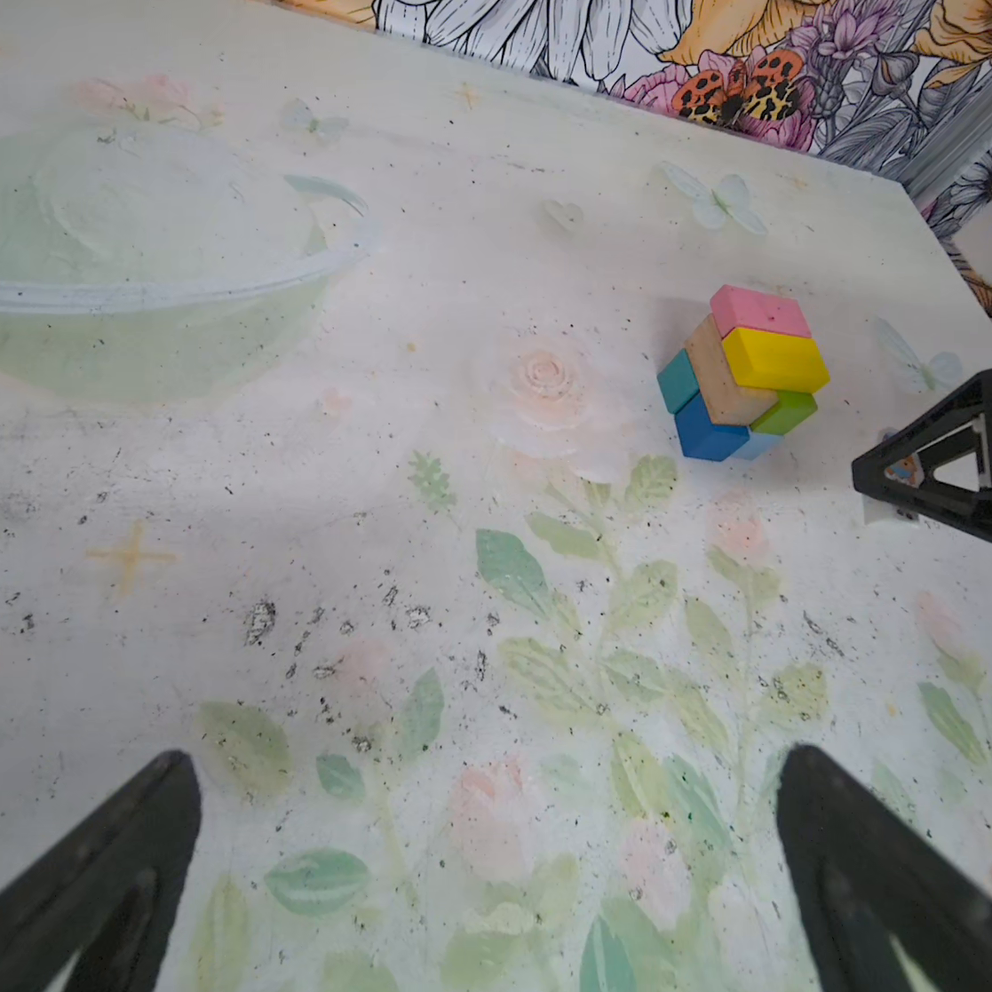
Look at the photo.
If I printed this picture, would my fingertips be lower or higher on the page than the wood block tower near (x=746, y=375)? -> lower
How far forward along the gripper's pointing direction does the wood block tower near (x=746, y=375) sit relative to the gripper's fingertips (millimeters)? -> 261 mm
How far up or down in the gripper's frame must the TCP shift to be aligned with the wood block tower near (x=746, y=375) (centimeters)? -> down 3.3 cm
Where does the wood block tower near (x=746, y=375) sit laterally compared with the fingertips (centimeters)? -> right 14.9 cm
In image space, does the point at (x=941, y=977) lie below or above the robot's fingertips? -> below
